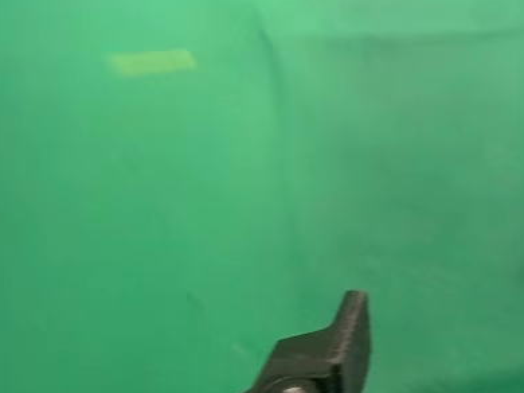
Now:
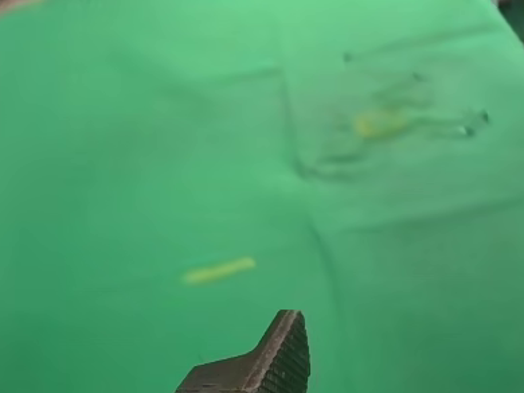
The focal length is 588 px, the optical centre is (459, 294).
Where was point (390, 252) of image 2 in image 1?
[344, 69]
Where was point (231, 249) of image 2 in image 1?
[166, 39]
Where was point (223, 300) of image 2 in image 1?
[152, 91]
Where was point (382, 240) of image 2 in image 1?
[337, 55]
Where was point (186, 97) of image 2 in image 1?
out of view
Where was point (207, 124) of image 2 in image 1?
out of view
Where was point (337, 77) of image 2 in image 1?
out of view
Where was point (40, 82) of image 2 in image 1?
out of view
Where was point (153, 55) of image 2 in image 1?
out of view
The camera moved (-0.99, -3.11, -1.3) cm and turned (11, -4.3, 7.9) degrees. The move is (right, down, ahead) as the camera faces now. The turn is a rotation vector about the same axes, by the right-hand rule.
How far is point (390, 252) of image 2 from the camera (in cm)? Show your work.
Same point in image 1: (344, 69)
Lens distortion: small
With the camera's turn undone = (344, 69) rotated by (-11, 4.3, -7.9) degrees = (373, 206)
Disparity in y = 206 - 252 = -46 px
Pixels from centre = 206 - 294 = -88 px
Depth = (focal length × move down - pixels from centre × move ahead) / disparity = (588 × (-3.11) - (-88) × (-1.3)) / (-46) = (-1828.68 - 114.4) / (-46) = -1943.08 / (-46) = 42.2 cm
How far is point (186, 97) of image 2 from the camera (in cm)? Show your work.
Same point in image 1: out of view, so can't triangulate
Depth ≈ 56.1 cm
